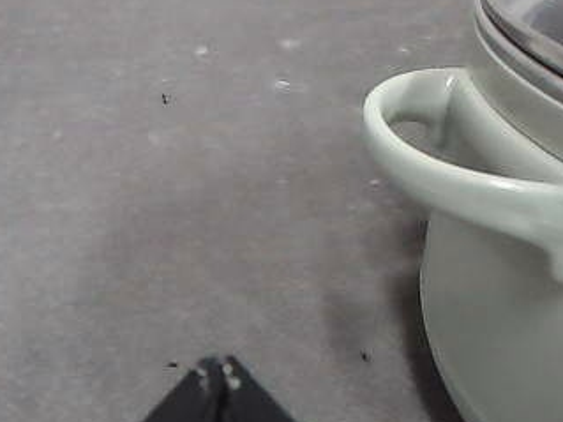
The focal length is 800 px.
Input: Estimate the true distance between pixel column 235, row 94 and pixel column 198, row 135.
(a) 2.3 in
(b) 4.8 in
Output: a
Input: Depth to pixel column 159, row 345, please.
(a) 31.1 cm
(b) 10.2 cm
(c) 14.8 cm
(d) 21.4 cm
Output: a
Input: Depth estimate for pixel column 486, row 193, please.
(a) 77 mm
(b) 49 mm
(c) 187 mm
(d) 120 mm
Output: c
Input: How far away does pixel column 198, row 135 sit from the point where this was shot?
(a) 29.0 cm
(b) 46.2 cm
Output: b
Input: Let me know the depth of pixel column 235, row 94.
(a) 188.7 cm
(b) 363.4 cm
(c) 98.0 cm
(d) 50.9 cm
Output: d
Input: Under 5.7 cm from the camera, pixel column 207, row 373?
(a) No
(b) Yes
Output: a
